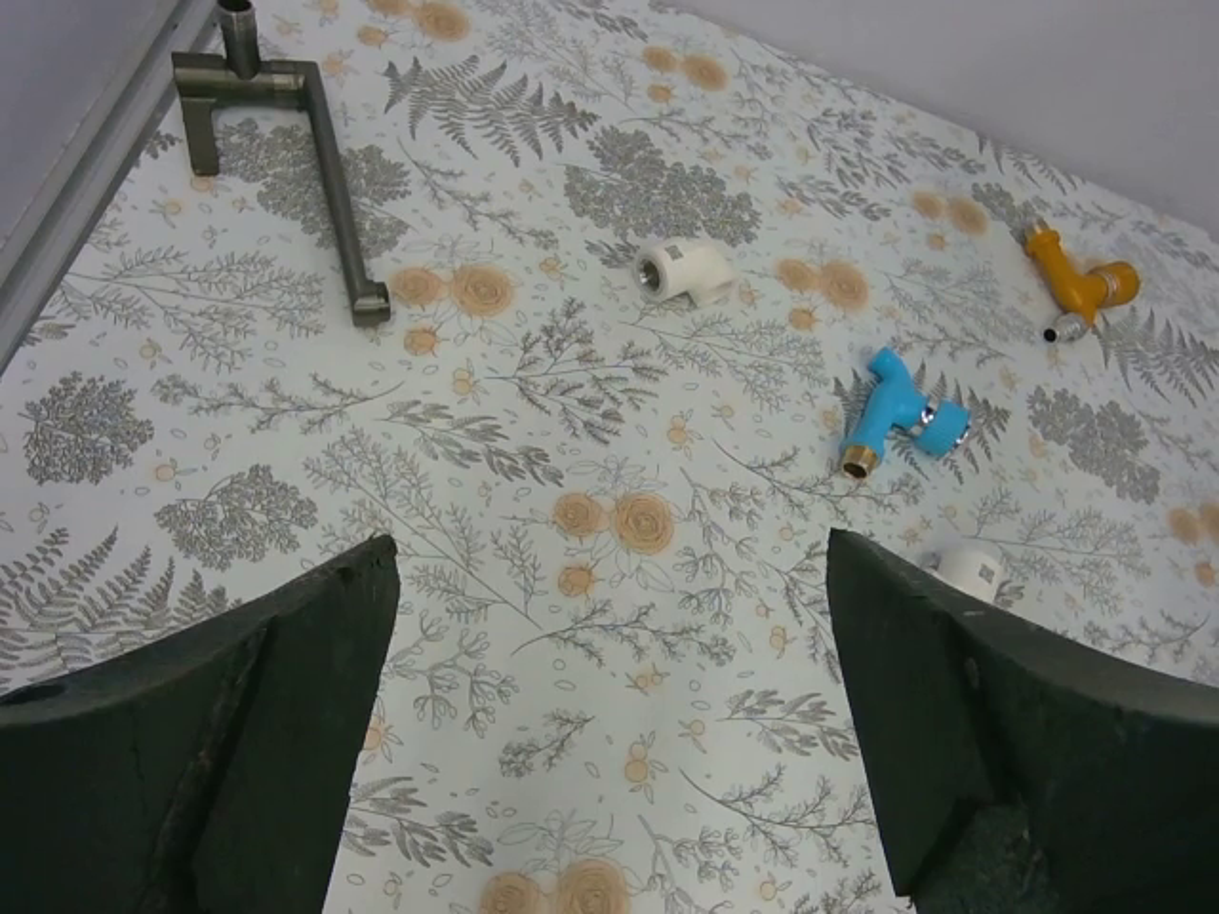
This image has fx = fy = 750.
To centre the blue faucet in the frame, would a left or right pan of the camera help?

right

Within the frame, could more equal-width items be lined up side by side to the right of the blue faucet than to its left?

no

